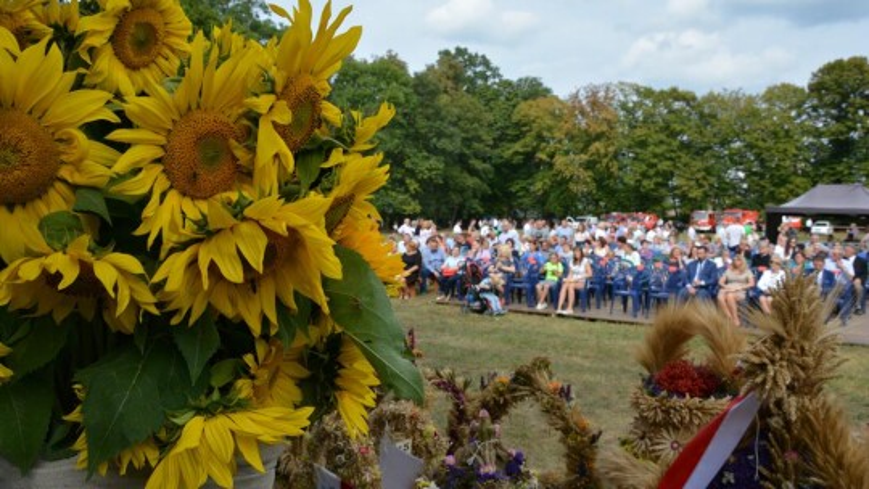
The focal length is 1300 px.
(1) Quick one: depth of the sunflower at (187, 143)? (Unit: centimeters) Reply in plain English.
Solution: Looking through the camera, the sunflower at (187, 143) is about 129.3 centimeters away.
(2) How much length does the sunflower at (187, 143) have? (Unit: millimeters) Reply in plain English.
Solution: The longest visible dimension of the sunflower at (187, 143) is 212 millimeters.
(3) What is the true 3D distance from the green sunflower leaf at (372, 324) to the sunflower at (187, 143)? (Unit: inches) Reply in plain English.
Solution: The distance separating the green sunflower leaf at (372, 324) and the sunflower at (187, 143) is roughly 10.2 inches.
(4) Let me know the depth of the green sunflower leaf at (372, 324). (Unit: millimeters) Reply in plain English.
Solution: Looking through the camera, the green sunflower leaf at (372, 324) is about 1317 millimeters away.
